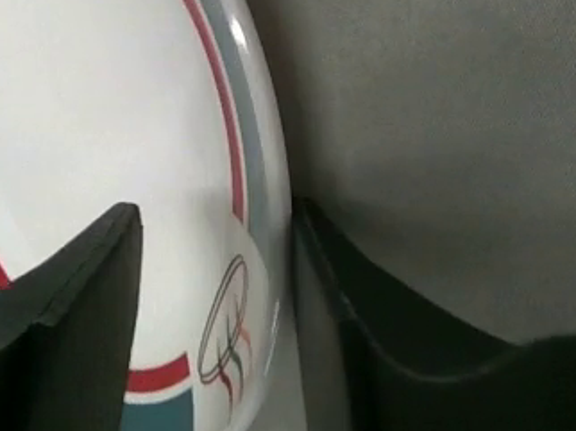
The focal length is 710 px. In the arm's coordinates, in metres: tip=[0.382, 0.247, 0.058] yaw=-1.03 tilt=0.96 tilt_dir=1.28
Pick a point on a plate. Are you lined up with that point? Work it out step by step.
Plate: at (67, 65)
Going straight down, the gripper lands at: (238, 206)
Offset right in the picture ~ -0.072 m
Offset up in the picture ~ 0.024 m
Picture right, in the arm's axes = (cos(yaw), sin(yaw)) = (cos(-1.03), sin(-1.03)) = (0.515, -0.857)
Picture up, in the arm's axes = (-sin(yaw), cos(yaw)) = (0.857, 0.515)
Move = offset right * picture right + offset up * picture up = -0.072 * (0.515, -0.857) + 0.024 * (0.857, 0.515) = (-0.017, 0.074) m
Goal = tip + move = (0.382, 0.247) + (-0.017, 0.074) = (0.365, 0.321) m
Distance to move = sqrt((-0.017)**2 + 0.074**2) = 0.076 m
Lined up (within 0.02 m)? 0.076 >= 0.02, so no
